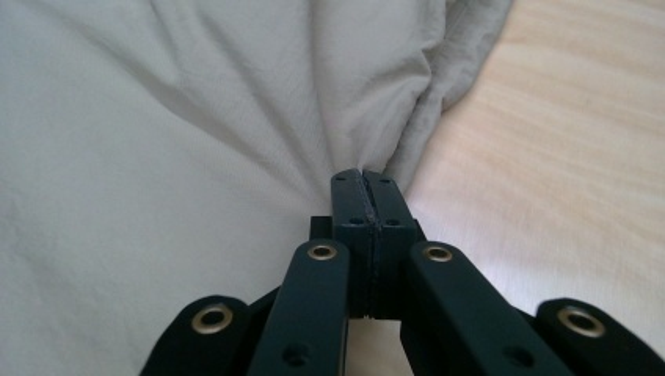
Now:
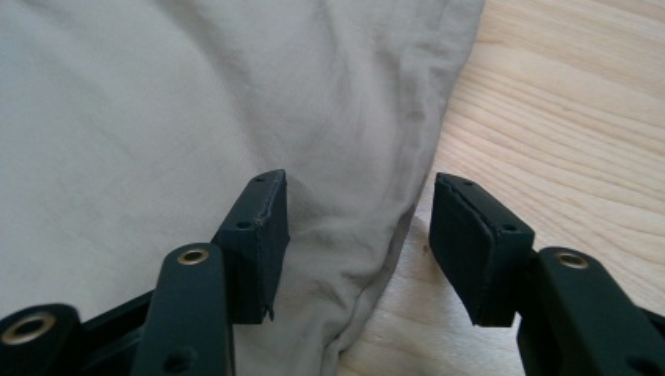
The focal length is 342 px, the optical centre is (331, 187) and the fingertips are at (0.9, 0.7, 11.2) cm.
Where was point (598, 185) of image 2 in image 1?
[620, 172]
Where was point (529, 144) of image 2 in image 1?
[550, 136]
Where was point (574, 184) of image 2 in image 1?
[596, 171]
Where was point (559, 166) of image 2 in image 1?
[581, 154]
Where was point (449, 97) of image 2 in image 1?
[467, 95]
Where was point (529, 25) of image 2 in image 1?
[554, 24]
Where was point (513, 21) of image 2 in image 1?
[538, 20]
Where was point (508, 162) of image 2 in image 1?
[529, 153]
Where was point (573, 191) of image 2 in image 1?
[594, 179]
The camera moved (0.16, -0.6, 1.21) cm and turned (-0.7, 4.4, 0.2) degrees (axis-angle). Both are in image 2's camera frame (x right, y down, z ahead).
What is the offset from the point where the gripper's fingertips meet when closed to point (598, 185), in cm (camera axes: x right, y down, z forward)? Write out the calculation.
Same point in image 1: (620, 172)
Lens distortion: small
Without the rotation = (620, 172) rotated by (0.7, -4.4, -0.2) degrees = (578, 168)
Shift in x = 578 - 598 = -20 px
Pixels from centre = 578 - 331 = 247 px
Depth = (focal length * move right - pixels from centre * move ahead) / shift = (342 * 0.16 - 247 * 1.21) / (-20) = (54.72 - 298.87) / (-20) = -244.15 / (-20) = 12.2 cm
Right of the camera = (x - centre x) * depth / focal length = (598 - 331) * 12.2 / 342 = 9.5 cm
Down from the camera = (y - centre y) * depth / focal length = (185 - 187) * 12.2 / 342 = -0.1 cm
From the fingertips = (right, down, depth) - fingertips = (9.5, -0.1, 12.2) - (0.9, 0.7, 11.2) = (8.6, -0.8, 1.0) cm
If I closed now, would that point be between the fingertips? no
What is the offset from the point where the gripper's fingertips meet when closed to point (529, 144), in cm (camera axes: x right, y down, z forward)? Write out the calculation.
Same point in image 1: (550, 136)
Lens distortion: small
Without the rotation = (550, 136) rotated by (0.7, -4.4, -0.2) degrees = (515, 133)
Shift in x = 515 - 529 = -14 px
Pixels from centre = 515 - 331 = 184 px
Depth = (focal length * move right - pixels from centre * move ahead) / shift = (342 * 0.16 - 184 * 1.21) / (-14) = (54.72 - 222.64) / (-14) = -167.92 / (-14) = 12.0 cm
Right of the camera = (x - centre x) * depth / focal length = (529 - 331) * 12.0 / 342 = 6.9 cm
Down from the camera = (y - centre y) * depth / focal length = (144 - 187) * 12.0 / 342 = -1.5 cm
From the fingertips = (right, down, depth) - fingertips = (6.9, -1.5, 12.0) - (0.9, 0.7, 11.2) = (6.0, -2.2, 0.8) cm
If I closed now, would that point be between the fingertips? no
